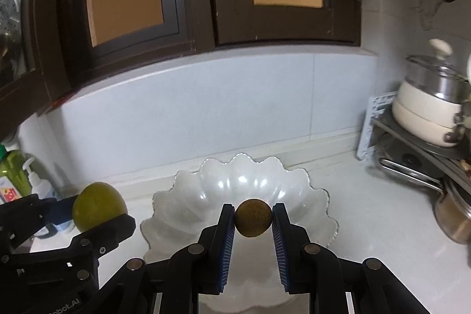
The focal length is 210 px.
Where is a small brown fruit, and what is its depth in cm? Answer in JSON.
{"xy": [252, 217], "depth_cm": 11.0}
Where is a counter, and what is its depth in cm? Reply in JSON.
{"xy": [377, 225], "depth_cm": 31.1}
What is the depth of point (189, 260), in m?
0.066
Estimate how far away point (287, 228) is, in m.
0.090
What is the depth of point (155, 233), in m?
0.277
